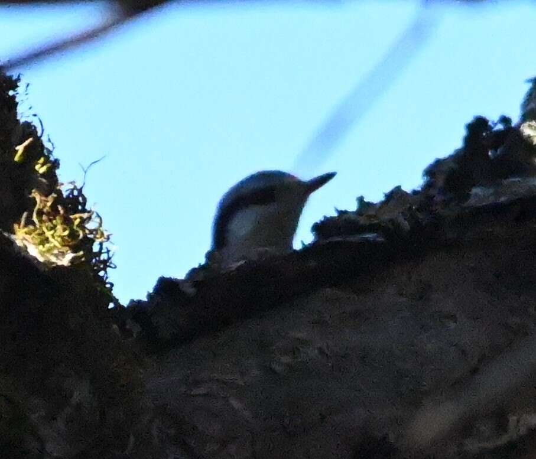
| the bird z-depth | 41.3 cm. |
